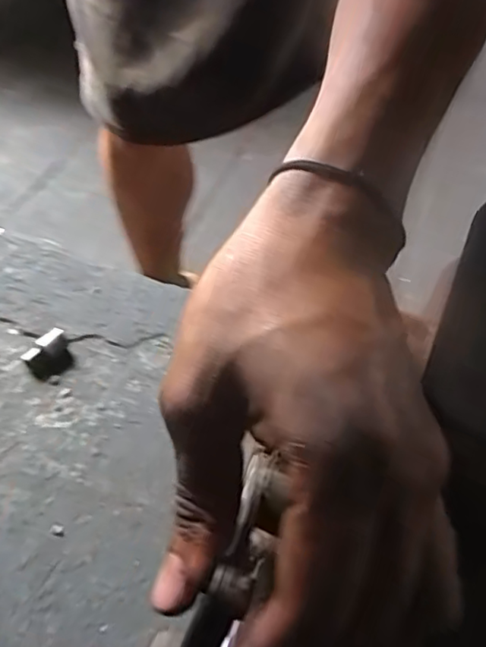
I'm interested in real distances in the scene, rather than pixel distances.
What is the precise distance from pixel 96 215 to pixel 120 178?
2.045 ft

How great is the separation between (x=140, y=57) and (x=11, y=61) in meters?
1.29

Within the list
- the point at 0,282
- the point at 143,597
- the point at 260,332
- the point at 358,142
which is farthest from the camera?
the point at 0,282

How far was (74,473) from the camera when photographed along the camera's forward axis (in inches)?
17.45

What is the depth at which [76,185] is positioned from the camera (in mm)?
1313

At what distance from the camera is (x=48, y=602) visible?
387 mm

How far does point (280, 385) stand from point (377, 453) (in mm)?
29

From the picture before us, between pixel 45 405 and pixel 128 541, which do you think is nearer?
pixel 128 541

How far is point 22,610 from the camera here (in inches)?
15.02

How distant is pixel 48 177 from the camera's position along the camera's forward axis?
4.431 feet

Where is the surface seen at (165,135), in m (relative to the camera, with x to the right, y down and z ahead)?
(-0.075, -0.182, 0.551)

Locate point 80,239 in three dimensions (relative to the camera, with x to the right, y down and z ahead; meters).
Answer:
(-0.340, -0.178, 1.209)

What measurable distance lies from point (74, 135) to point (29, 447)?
1139 mm

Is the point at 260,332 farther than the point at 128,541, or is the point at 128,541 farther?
the point at 128,541

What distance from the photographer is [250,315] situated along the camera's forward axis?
0.17m

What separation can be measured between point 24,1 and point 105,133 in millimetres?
1241

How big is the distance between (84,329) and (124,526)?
0.18m

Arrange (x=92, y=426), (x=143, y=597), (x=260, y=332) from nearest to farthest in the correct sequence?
(x=260, y=332) < (x=143, y=597) < (x=92, y=426)

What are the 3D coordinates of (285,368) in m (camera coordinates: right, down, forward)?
(0.011, 0.011, 0.160)

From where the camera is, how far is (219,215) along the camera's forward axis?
1.38 meters

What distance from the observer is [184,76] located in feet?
1.61

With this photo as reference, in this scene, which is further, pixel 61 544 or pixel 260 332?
pixel 61 544

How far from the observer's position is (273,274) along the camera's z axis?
17.8 centimetres
